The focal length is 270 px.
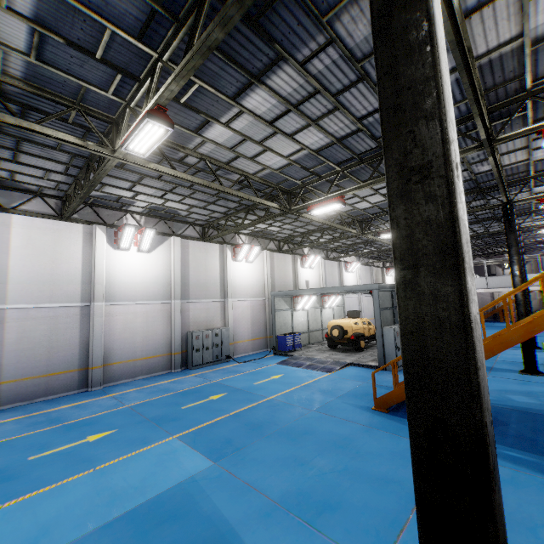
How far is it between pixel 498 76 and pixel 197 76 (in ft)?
24.5

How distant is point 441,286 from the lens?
180cm

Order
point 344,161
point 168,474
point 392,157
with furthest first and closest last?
point 344,161
point 168,474
point 392,157

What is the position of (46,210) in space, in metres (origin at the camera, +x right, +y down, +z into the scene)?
(-10.36, -2.83, 12.48)

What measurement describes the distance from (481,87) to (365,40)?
11.9 ft

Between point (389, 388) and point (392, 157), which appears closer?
point (392, 157)

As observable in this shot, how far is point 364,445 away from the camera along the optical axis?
7.02 m

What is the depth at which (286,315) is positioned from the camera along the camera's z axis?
20.6m

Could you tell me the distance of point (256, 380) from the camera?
13352 mm

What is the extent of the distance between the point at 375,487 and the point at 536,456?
160 inches

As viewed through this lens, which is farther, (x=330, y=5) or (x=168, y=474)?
(x=168, y=474)

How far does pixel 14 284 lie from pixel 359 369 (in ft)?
54.2

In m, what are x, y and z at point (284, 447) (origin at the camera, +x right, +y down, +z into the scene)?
(0.32, 4.59, 7.11)

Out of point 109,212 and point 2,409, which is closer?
point 2,409

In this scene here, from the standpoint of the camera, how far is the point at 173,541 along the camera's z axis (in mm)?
4422

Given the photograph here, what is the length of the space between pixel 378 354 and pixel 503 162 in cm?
1025

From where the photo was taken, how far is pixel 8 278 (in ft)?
37.1

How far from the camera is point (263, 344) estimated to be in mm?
21266

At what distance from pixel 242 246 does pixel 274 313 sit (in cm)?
535

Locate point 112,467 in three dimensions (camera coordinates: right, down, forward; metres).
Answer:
(-3.85, 4.71, 6.56)

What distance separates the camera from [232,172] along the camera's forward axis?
10875 mm

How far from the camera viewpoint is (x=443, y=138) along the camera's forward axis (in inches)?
72.7

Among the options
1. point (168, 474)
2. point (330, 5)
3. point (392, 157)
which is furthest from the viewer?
point (168, 474)
